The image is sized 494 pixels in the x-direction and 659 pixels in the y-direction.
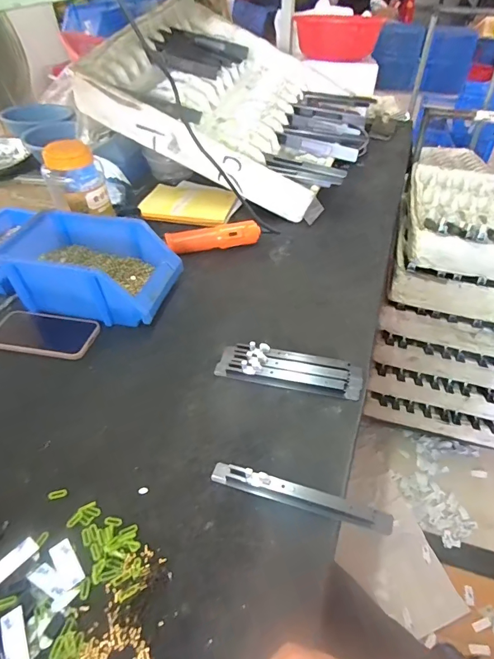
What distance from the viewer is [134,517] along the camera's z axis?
1.403 ft

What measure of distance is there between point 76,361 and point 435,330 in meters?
0.801

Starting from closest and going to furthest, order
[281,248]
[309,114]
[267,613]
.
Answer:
[267,613], [281,248], [309,114]

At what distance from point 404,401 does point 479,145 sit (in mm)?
1898

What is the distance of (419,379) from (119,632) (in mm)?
922

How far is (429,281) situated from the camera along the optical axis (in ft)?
2.783

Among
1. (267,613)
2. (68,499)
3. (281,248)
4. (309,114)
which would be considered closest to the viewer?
(267,613)

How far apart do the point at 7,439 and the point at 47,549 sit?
165 millimetres

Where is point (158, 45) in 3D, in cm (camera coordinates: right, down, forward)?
(-19.9, -64.6, 95.3)

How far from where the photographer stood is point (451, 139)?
7.589ft

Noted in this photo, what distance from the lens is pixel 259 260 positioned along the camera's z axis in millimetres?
781

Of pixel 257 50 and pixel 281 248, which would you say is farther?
pixel 257 50

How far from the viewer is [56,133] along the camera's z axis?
3.568 ft

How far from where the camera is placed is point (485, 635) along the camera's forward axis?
2.869 feet

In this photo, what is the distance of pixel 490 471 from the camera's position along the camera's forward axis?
1.156 meters

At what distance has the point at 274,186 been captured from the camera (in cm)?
83.3

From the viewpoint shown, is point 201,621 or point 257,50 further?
point 257,50

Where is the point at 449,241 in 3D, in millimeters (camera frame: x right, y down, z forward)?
(399, -170, 767)

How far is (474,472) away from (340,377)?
91.9 centimetres

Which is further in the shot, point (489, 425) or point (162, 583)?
point (489, 425)

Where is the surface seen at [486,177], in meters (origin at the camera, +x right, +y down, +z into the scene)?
(0.671, -0.422, 1.096)

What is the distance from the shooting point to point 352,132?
0.971 metres

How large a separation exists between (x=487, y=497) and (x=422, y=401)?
14.36 inches
